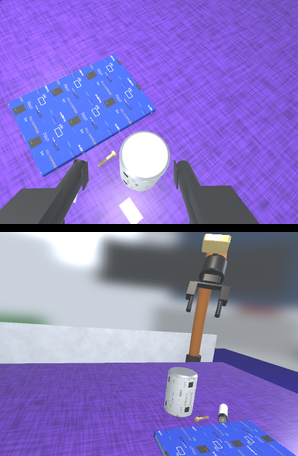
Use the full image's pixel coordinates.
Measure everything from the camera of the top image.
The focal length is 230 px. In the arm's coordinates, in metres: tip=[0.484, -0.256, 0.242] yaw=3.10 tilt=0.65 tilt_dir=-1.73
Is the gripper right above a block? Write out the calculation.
Block: at (131, 211)
Where the gripper would land if lowered vertically: (126, 201)
Gap right in the picture: about 0.008 m
Gap up in the picture: about -0.016 m
Picture right, in the arm's axes = (cos(yaw), sin(yaw)) = (cos(3.10), sin(3.10)) = (-0.999, 0.042)
Picture up, in the arm's axes = (-sin(yaw), cos(yaw)) = (-0.042, -0.999)
Move = gap right * picture right + gap up * picture up = 0.008 * (-0.999, 0.042) + (-0.016) * (-0.042, -0.999) = (-0.007, 0.016) m
Target = tip + move = (0.484, -0.256) + (-0.007, 0.016) = (0.477, -0.240) m
Length of the move = sqrt((-0.007)^2 + 0.016^2) = 0.017 m
Lined up (within 0.02 m)? 0.017 < 0.02, so yes
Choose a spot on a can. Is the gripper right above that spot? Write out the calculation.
Can: at (143, 160)
Where the gripper would land if lowered vertically: (126, 201)
Gap right in the picture: about 0.022 m
Gap up in the picture: about 0.046 m
Picture right, in the arm's axes = (cos(yaw), sin(yaw)) = (cos(3.10), sin(3.10)) = (-0.999, 0.042)
Picture up, in the arm's axes = (-sin(yaw), cos(yaw)) = (-0.042, -0.999)
Move = gap right * picture right + gap up * picture up = 0.022 * (-0.999, 0.042) + 0.046 * (-0.042, -0.999) = (-0.024, -0.045) m
Target = tip + move = (0.484, -0.256) + (-0.024, -0.045) = (0.460, -0.301) m
Length of the move = sqrt((-0.024)^2 + (-0.045)^2) = 0.051 m
Lined up (within 0.02 m)? 0.051 >= 0.02, so no
